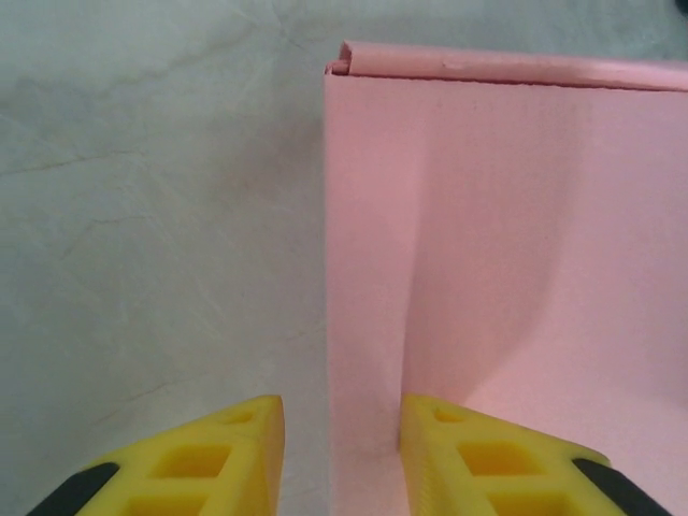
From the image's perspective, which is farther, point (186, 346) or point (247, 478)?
point (186, 346)

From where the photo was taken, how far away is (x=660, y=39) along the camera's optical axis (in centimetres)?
30.3

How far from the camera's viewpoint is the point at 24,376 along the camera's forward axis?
87mm

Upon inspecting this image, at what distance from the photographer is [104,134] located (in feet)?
0.32

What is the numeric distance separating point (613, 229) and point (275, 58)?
0.339 ft

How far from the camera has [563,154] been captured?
0.10 m

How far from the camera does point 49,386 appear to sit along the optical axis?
0.09 metres

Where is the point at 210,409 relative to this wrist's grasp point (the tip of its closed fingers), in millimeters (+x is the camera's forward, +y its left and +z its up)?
(15, 34, -3)

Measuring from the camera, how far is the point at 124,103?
101 millimetres

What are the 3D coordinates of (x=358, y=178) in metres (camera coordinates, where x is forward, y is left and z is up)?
(0.092, -0.004, 0.017)

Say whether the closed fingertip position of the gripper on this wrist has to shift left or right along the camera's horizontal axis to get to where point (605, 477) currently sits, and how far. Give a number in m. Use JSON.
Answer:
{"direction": "right", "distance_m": 0.037}

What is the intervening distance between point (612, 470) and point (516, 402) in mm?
38

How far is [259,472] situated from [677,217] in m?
0.12

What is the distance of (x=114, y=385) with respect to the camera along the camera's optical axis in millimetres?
96

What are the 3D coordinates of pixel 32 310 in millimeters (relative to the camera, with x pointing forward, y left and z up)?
(88, 65, -11)

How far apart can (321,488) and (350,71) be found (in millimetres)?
115

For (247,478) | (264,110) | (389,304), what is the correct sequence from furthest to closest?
(264,110) → (389,304) → (247,478)

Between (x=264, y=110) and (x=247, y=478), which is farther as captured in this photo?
(x=264, y=110)

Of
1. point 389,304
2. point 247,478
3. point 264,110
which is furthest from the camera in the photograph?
point 264,110

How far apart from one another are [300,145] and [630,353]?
105mm

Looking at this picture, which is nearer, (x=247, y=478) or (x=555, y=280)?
(x=247, y=478)

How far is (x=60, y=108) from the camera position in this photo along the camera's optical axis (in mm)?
93

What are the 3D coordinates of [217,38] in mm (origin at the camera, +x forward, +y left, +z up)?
(115, 33, 61)

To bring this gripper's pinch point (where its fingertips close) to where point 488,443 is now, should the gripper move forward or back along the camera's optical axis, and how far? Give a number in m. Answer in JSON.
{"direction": "back", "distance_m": 0.023}

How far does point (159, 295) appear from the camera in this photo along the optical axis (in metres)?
0.10

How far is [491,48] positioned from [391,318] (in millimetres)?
153

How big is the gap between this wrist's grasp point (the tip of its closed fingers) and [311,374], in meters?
0.03
